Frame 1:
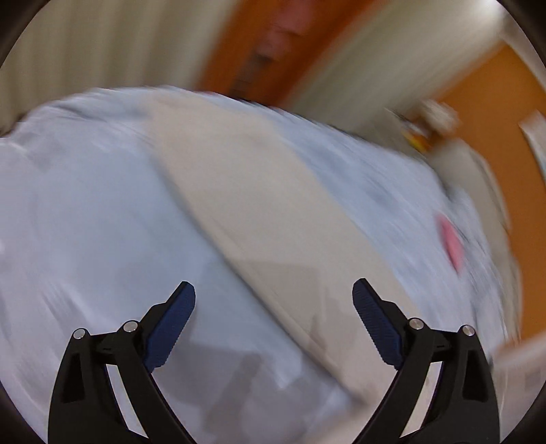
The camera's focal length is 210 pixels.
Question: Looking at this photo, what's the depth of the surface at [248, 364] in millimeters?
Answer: 126

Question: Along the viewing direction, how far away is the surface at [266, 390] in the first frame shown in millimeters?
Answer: 121

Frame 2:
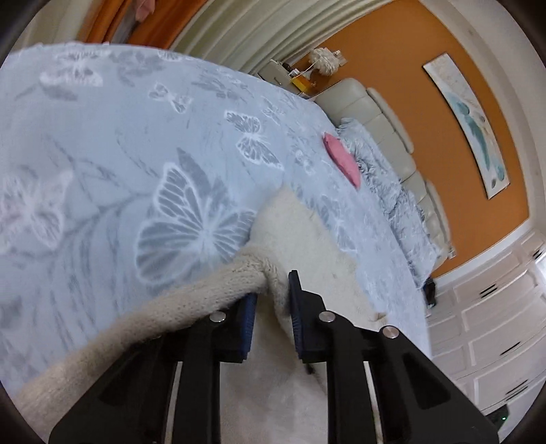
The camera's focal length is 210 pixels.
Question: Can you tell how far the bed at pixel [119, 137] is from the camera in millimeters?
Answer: 140

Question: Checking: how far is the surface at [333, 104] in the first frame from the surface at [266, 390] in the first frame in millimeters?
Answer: 1369

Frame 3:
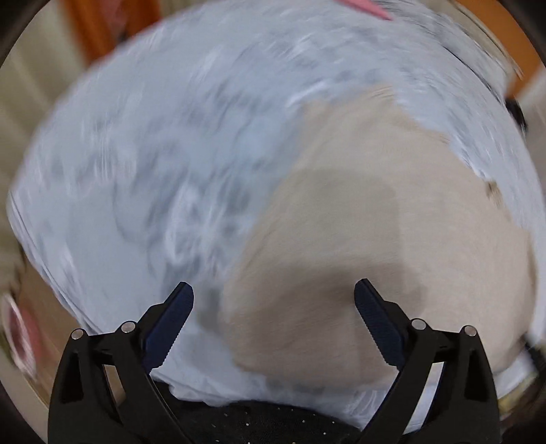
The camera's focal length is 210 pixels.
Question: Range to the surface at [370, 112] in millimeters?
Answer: 188

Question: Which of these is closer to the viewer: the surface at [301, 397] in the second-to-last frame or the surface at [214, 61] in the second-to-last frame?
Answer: surface at [301, 397] in the second-to-last frame

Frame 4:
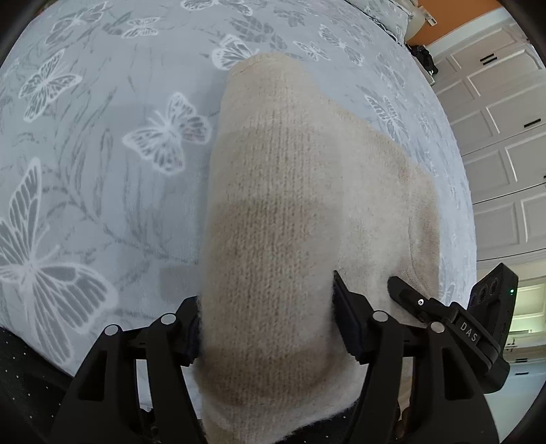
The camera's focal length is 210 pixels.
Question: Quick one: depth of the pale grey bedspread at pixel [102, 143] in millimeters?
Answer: 118

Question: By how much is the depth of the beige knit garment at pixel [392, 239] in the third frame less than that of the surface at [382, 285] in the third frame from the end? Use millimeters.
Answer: 359

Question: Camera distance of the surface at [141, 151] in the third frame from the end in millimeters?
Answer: 153

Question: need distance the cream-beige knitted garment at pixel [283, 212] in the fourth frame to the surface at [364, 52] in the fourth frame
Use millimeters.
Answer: 584

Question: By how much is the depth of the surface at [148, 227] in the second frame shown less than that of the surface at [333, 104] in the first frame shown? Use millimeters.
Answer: 983

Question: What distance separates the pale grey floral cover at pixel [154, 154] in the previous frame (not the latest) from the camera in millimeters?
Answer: 161

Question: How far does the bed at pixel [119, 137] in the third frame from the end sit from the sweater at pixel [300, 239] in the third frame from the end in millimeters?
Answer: 237

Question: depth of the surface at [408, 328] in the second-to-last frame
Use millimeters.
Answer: 66

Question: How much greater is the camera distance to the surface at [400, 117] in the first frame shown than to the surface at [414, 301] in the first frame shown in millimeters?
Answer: 1165

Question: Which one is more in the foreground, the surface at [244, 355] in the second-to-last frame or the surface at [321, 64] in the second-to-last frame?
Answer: surface at [244, 355] in the second-to-last frame

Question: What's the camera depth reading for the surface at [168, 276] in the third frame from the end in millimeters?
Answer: 131

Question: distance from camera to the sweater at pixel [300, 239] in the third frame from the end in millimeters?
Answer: 268

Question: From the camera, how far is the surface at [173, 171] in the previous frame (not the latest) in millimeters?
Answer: 157

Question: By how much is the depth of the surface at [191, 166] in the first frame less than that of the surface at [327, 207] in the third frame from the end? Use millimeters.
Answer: 255

